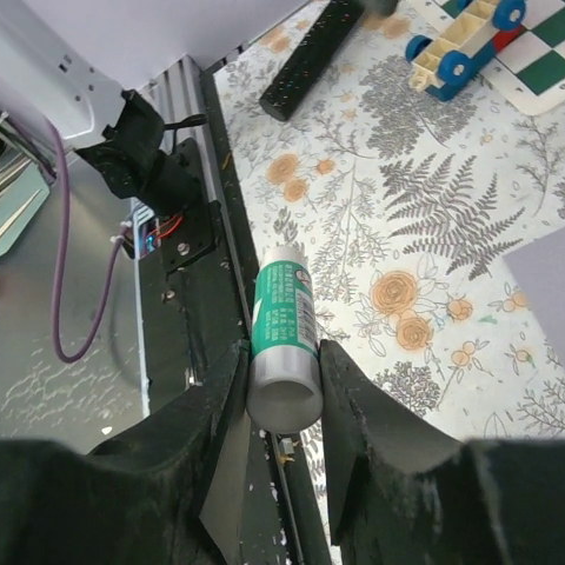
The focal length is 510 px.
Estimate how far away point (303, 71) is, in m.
0.579
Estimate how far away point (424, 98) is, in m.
0.500
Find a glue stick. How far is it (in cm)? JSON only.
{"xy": [285, 385], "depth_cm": 12.4}
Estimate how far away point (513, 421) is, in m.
0.334
